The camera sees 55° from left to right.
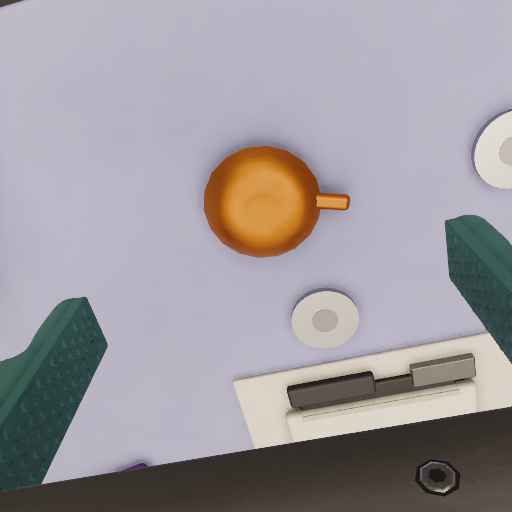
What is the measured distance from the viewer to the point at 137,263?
25.3 cm

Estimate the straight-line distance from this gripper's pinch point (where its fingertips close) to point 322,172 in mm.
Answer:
97

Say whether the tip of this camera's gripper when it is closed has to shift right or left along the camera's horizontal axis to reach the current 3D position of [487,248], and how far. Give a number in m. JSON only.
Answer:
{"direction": "right", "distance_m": 0.055}

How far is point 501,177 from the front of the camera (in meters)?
0.23

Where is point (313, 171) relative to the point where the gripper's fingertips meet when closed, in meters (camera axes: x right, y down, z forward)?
(0.024, -0.050, 0.079)

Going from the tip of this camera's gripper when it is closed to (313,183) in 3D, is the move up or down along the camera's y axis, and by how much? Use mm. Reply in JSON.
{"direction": "up", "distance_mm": 43}

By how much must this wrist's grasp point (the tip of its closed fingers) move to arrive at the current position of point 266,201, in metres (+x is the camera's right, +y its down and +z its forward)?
(0.002, -0.034, 0.070)

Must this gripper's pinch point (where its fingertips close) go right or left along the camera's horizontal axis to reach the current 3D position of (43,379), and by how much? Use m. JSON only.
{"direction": "left", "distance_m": 0.056}

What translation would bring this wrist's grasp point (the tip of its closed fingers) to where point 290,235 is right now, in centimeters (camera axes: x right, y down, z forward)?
(1.3, -1.9, 7.7)

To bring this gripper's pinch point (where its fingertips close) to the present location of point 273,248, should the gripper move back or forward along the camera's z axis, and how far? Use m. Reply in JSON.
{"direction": "forward", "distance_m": 0.081}

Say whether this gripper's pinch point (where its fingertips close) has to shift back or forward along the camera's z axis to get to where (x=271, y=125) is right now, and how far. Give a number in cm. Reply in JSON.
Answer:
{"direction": "forward", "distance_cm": 7.0}

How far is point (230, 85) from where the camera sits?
0.705ft

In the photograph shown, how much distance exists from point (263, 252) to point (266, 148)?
49 mm

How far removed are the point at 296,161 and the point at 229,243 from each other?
0.05m

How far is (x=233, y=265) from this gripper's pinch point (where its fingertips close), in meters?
0.10

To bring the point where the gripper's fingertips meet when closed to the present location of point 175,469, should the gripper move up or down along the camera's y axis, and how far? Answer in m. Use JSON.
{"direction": "down", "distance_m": 0.019}

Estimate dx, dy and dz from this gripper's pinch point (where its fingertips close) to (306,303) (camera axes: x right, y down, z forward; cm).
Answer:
(2.4, 1.5, 10.5)

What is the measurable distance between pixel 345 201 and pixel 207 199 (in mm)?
64

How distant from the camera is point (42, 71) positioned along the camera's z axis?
0.21 m

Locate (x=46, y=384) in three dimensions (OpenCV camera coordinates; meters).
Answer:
(-0.053, 0.033, 0.124)
